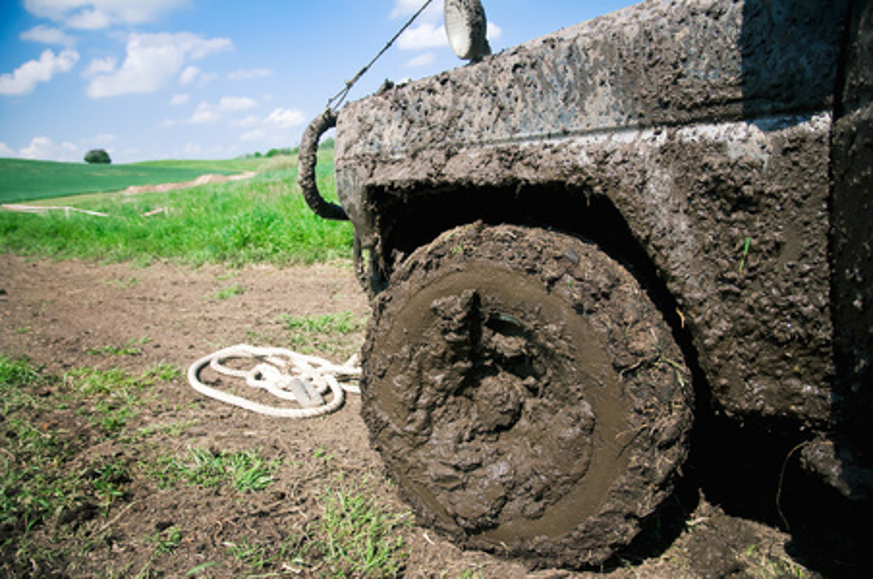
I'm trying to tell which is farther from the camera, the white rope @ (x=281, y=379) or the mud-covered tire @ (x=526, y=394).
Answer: The white rope
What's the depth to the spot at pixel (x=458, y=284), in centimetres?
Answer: 142.7 centimetres
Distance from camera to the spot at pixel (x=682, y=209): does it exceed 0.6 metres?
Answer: Yes
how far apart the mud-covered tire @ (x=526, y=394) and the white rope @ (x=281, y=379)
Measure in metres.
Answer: 1.274 metres
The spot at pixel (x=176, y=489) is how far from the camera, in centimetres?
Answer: 176.7 centimetres
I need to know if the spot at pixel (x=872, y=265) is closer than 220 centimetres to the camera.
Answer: Yes
